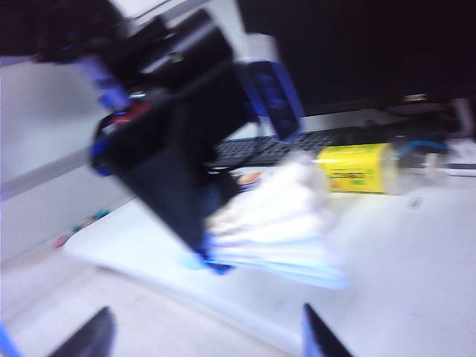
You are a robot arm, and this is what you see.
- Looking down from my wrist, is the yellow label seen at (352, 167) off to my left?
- no
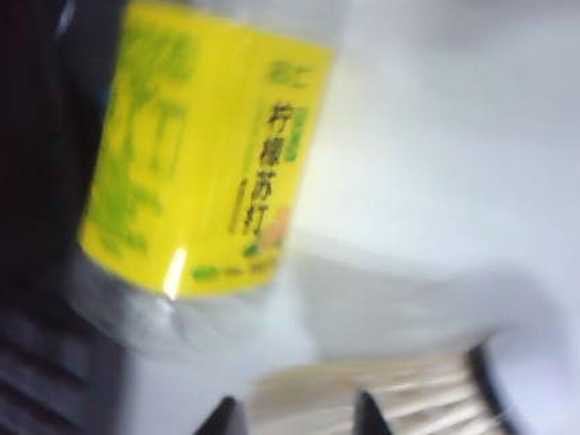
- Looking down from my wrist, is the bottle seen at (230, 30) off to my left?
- yes
